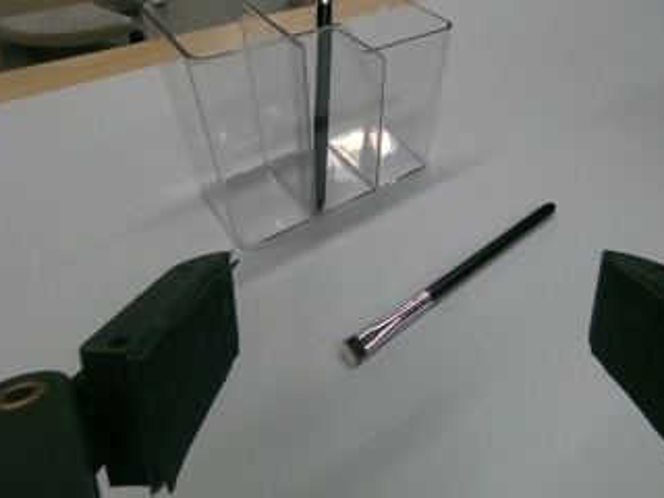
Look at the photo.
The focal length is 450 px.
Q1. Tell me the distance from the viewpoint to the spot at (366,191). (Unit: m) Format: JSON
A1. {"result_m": 0.257}

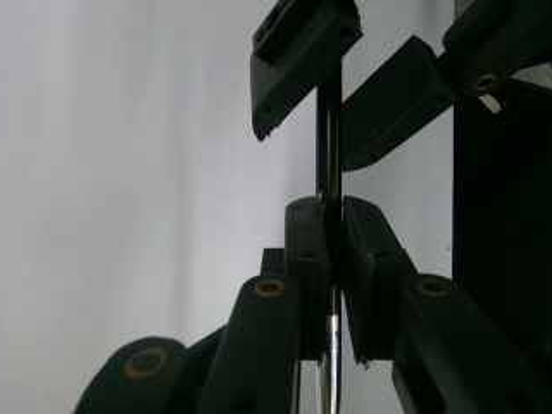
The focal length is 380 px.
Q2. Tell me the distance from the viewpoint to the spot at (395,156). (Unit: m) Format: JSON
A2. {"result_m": 0.205}

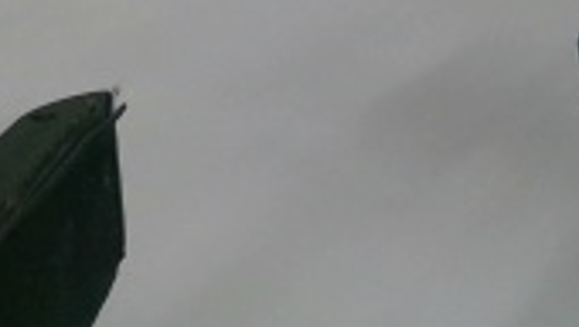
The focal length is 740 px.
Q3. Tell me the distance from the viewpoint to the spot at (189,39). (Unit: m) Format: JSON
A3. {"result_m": 0.298}

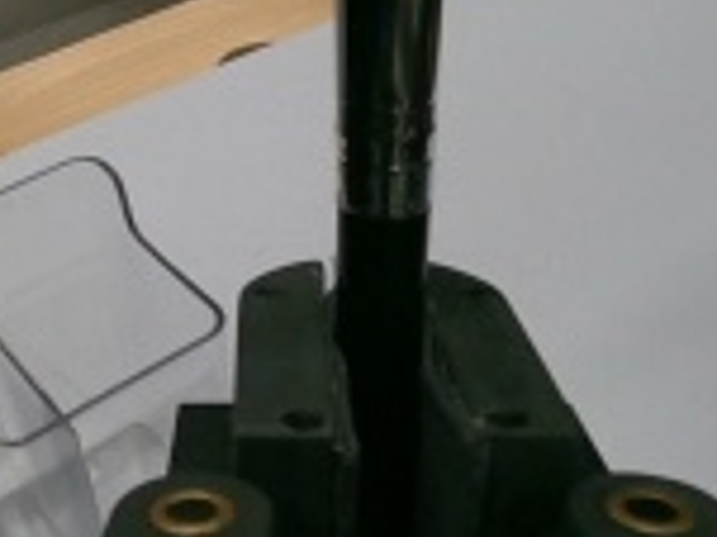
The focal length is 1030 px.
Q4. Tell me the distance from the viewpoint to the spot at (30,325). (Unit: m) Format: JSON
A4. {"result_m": 0.259}

